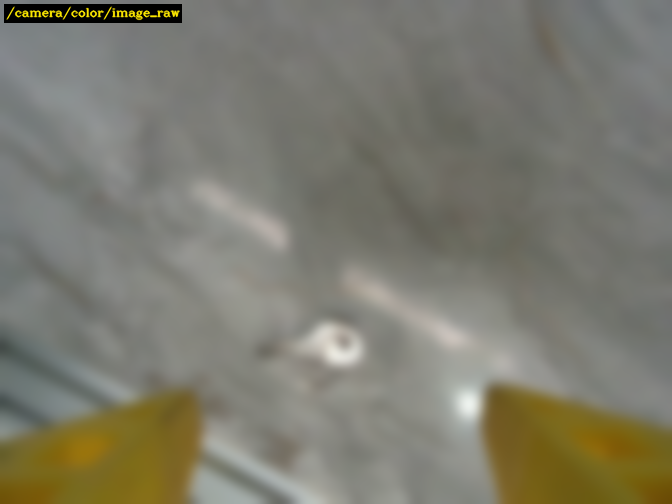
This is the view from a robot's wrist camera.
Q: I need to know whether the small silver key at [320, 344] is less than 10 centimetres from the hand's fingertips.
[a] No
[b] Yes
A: b
